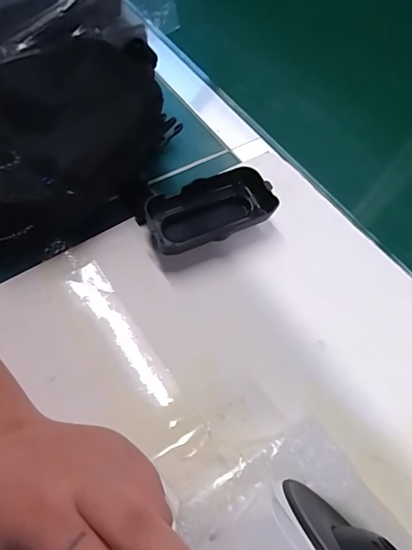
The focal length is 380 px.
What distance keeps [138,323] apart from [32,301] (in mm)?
84

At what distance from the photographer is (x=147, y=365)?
0.28 m

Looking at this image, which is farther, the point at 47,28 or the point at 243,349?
the point at 47,28

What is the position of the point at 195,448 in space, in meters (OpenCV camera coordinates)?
(-0.008, 0.117, 0.245)

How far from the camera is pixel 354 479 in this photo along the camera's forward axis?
0.724 feet

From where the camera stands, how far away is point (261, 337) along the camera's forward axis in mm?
304

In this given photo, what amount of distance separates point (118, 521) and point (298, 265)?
258 mm

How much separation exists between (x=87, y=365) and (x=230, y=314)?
11.9 centimetres

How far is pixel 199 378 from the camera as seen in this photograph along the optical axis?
27.7 centimetres

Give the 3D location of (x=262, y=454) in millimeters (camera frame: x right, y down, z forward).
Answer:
(32, 106, 220)

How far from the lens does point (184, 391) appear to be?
0.27 m

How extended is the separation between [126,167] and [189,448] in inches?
8.97

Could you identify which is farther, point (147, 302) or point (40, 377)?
point (147, 302)

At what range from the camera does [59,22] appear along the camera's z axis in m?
0.35

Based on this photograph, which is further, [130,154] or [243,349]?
[130,154]

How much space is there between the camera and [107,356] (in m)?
0.27

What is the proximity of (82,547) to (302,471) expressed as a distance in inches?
5.29

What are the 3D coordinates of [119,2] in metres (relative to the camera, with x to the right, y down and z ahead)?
(-0.084, -0.253, 0.381)

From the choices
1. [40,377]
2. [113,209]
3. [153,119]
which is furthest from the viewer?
[153,119]

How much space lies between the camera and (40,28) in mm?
347

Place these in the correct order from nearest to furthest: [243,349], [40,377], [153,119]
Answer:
[40,377] < [243,349] < [153,119]

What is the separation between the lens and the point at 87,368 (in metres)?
0.27
